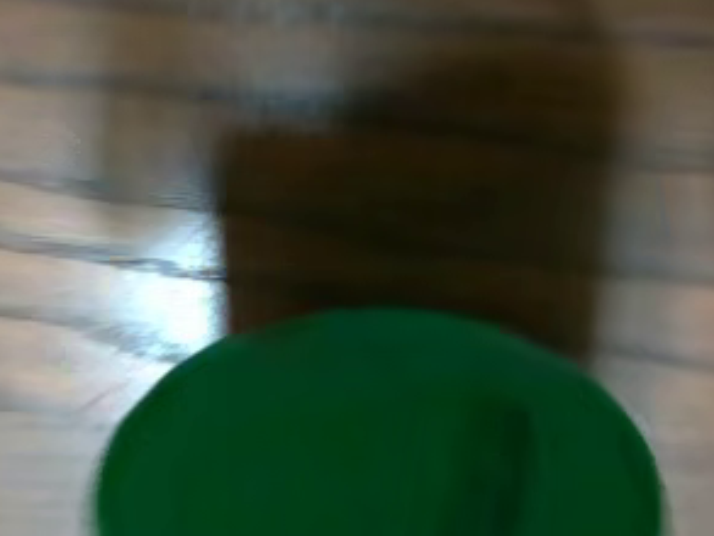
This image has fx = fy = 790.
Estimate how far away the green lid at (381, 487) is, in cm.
8.9
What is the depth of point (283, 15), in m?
0.10
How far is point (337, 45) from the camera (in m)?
0.11
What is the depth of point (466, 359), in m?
0.10
